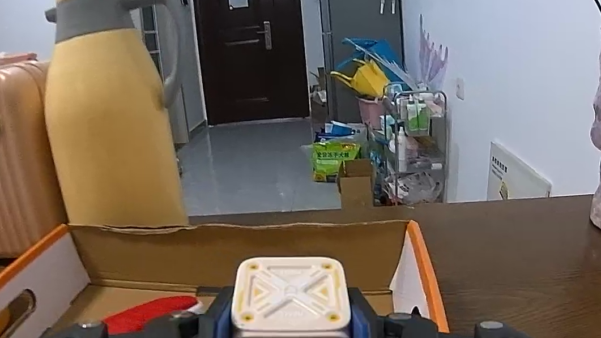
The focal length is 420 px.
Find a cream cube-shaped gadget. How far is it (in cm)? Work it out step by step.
Position in the image: (291, 303)
Edge pixels: (234, 326), (348, 326)
Size in pixels = 348 - 234 = 114 px
Physical size ≈ 3.2 cm
Depth = focal length × physical size / size in pixels = 420 × 3.2 / 114 = 11.8 cm
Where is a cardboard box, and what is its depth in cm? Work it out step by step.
Position in the image: (354, 175)
Edge pixels: (337, 184), (373, 183)
Size in pixels = √((373 - 337)² + (184 - 183)²) = 36 px
Physical size ≈ 17.5 cm
Depth = focal length × physical size / size in pixels = 420 × 17.5 / 36 = 204.2 cm
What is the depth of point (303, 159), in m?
3.387
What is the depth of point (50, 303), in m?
0.335
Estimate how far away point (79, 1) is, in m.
0.353
